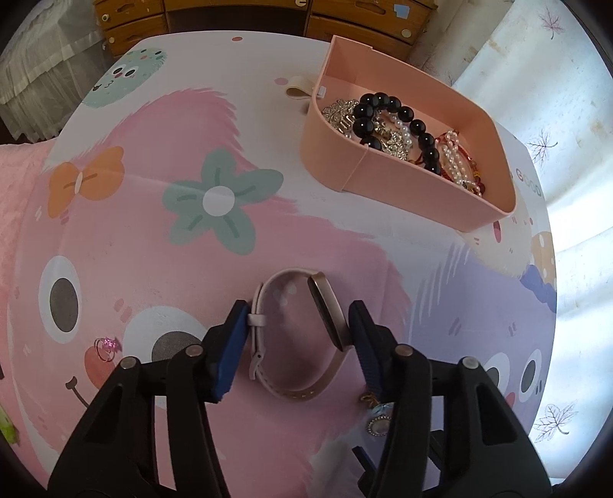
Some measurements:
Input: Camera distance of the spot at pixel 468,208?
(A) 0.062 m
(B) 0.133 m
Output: (B)
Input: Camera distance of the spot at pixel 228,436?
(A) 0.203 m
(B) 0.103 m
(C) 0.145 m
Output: (B)
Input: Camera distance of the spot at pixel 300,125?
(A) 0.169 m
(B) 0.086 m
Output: (A)
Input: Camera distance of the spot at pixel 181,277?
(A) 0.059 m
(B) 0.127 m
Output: (B)
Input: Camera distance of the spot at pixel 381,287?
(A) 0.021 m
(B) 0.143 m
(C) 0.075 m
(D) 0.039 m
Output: (B)
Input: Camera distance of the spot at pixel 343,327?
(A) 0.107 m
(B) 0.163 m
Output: (A)
